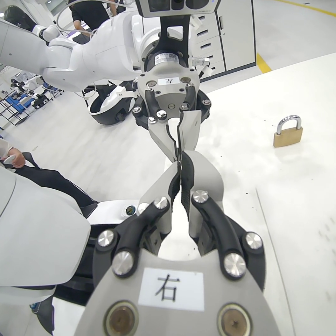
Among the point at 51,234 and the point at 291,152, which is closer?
the point at 291,152

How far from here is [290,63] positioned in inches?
63.34

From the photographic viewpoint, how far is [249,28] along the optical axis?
4.975 ft

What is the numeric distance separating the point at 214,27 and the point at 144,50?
2039 millimetres

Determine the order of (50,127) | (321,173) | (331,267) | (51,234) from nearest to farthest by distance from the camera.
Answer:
(331,267)
(321,173)
(51,234)
(50,127)

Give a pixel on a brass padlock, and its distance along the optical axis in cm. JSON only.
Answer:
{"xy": [288, 134], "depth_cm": 24.4}

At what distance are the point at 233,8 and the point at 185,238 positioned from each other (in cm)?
222.9

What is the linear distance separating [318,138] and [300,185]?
105mm

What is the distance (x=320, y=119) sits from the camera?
25.7cm

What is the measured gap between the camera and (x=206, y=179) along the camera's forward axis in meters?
0.095

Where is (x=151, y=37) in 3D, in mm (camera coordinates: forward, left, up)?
(199, 23, 183)

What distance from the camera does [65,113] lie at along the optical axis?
406.9cm

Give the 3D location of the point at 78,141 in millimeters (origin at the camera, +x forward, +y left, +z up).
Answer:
(2815, 1652, 488)

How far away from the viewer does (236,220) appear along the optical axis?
0.763 ft

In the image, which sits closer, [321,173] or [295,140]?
[321,173]

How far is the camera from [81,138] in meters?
2.859

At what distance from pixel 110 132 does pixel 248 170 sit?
2558mm

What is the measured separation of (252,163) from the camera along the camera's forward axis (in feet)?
0.894
